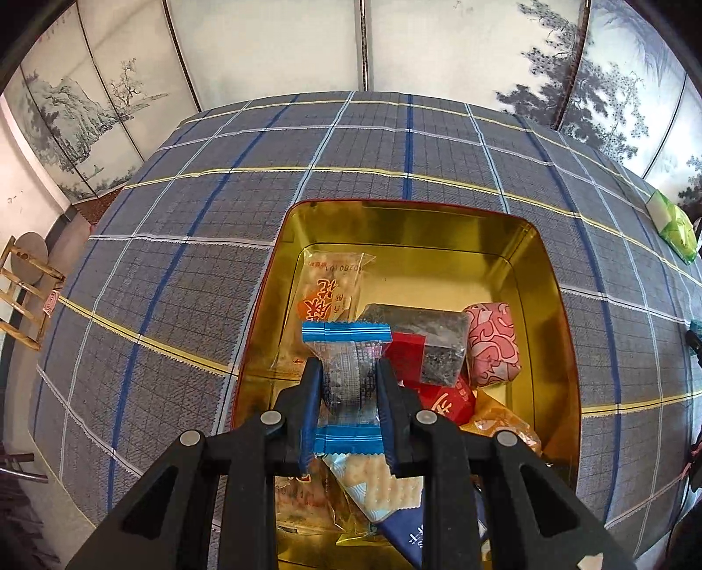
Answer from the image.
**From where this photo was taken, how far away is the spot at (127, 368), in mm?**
Approximately 169 mm.

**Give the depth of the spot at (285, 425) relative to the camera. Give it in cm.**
7.3 cm.

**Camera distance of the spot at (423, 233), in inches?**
7.5 in, roughly.

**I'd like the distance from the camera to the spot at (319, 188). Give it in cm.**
The spot at (319, 188) sits about 24.9 cm away.

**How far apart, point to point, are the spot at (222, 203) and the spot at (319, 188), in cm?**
The distance is about 10.6 cm.

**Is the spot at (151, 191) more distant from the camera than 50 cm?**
No

